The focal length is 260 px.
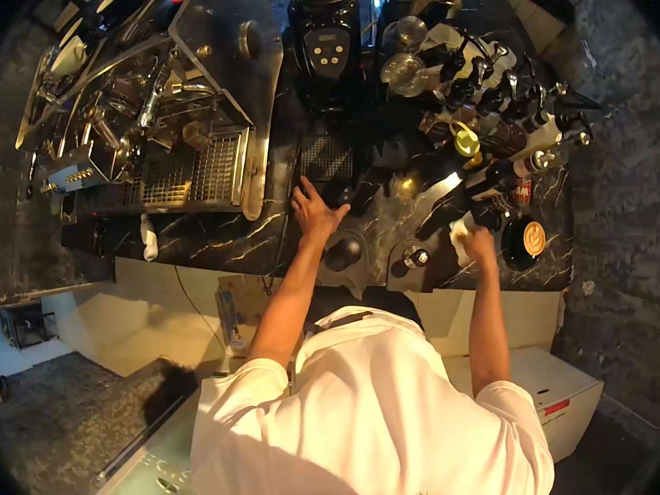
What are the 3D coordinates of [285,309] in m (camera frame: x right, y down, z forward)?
(-0.081, 0.111, 0.446)

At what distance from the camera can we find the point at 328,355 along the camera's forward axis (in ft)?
1.37

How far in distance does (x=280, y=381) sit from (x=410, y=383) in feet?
0.62

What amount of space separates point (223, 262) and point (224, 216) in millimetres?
127

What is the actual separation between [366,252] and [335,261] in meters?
0.08

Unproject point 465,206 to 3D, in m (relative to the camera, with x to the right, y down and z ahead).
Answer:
(0.376, -0.115, 0.630)

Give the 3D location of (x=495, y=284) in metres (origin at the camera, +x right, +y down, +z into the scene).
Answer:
(0.328, 0.073, 0.424)

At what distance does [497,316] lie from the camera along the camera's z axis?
15.82 inches

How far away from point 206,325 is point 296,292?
4.938ft

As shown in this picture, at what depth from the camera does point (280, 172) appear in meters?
0.66

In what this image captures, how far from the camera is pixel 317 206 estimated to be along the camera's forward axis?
0.56 metres

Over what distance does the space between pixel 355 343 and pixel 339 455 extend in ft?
0.85

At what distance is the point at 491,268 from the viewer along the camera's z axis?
1.430 feet

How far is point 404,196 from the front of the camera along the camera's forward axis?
63.5 cm

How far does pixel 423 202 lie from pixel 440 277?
20.8 centimetres

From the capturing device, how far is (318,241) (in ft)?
1.68

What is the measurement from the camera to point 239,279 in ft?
5.13

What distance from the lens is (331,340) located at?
46.6cm
